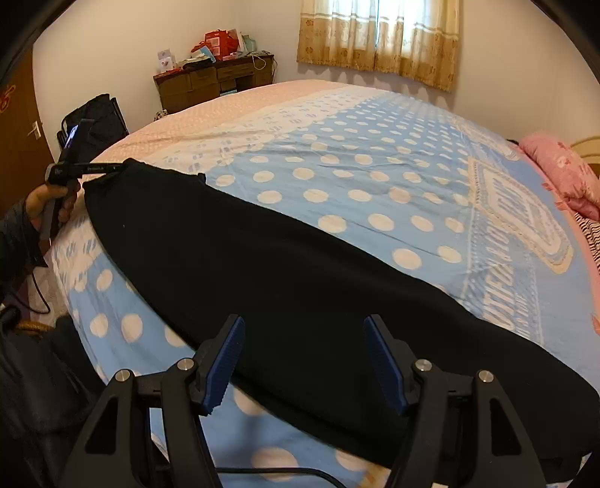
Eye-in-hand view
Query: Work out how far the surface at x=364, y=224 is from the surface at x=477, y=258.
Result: 0.152 m
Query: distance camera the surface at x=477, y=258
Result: 0.221 m
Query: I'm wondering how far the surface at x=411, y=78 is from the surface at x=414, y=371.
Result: 2.276 m
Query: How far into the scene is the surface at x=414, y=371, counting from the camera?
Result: 0.068 m
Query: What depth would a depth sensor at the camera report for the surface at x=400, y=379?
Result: 0.067 m
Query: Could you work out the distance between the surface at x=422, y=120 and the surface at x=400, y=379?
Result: 0.847 m
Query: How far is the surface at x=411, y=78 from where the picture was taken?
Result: 1.383 m
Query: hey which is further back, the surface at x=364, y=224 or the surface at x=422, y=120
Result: the surface at x=422, y=120
